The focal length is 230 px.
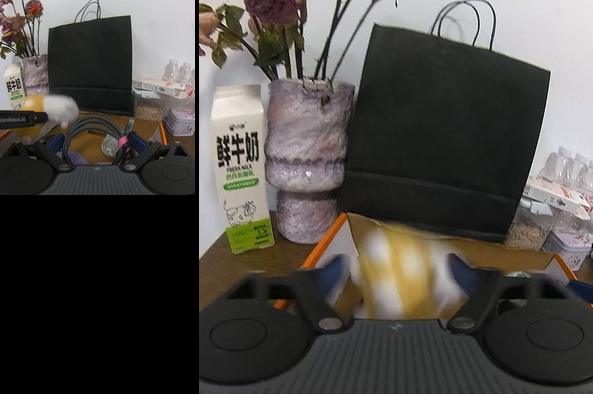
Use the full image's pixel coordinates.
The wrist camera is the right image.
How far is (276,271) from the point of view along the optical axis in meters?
0.27

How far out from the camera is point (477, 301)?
0.231 ft

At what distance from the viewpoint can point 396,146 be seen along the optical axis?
11.13 inches

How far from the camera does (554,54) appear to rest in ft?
1.02

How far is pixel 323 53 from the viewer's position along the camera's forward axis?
21.8 cm

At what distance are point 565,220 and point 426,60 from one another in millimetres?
435

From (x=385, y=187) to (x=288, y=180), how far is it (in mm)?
130

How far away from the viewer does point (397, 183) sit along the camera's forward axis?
0.982 ft

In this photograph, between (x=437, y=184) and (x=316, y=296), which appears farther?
(x=437, y=184)

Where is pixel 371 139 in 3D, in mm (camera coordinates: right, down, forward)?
(-31, -73, 279)

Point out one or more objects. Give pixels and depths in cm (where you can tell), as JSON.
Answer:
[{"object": "plush hamster", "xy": [408, 273]}, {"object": "cardboard box", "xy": [504, 255], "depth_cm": 29.0}]

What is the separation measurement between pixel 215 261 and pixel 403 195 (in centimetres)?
29.8

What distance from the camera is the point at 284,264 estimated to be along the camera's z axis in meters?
0.28

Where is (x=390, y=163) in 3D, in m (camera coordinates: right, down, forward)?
(-0.008, -0.044, 0.291)

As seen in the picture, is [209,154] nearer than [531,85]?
No

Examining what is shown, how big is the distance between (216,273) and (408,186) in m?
0.30

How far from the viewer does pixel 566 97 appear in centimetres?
34.8
